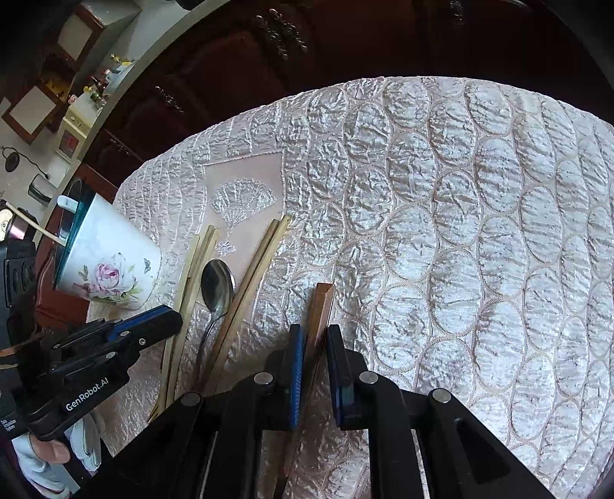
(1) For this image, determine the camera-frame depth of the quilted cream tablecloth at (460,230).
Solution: about 109 mm
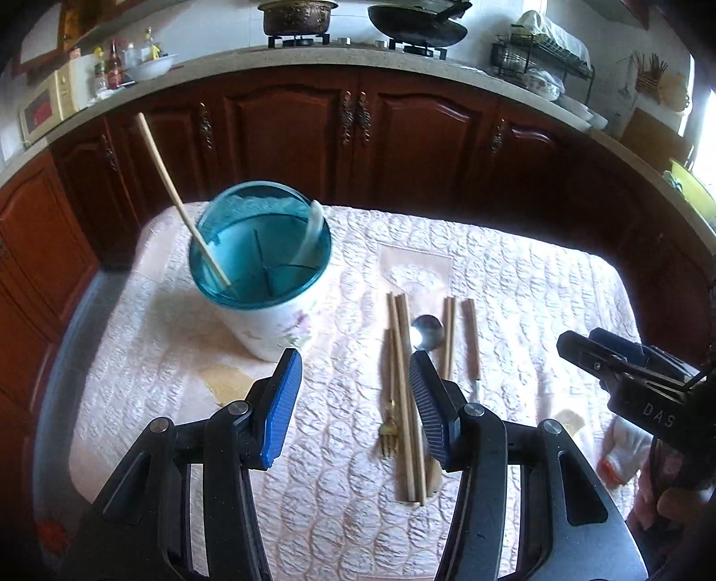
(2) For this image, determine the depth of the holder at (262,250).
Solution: about 256 mm
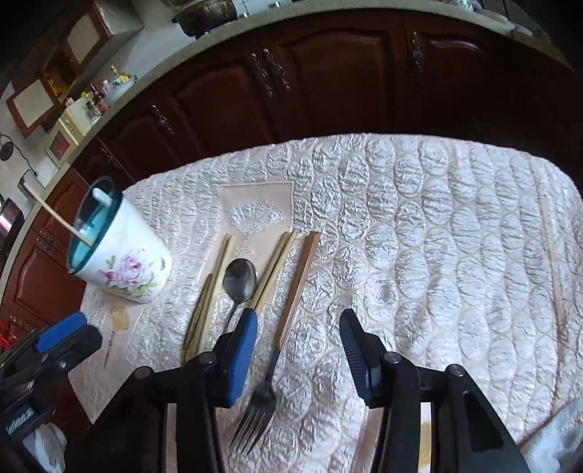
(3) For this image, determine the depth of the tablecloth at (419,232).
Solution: about 179 mm
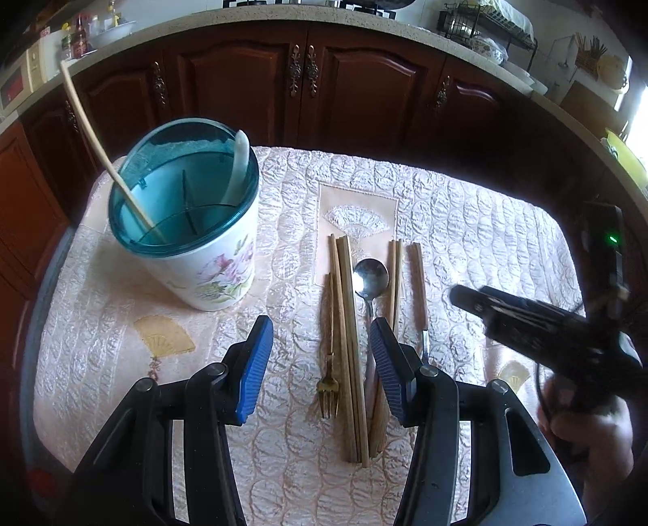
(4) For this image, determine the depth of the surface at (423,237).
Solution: about 300 mm
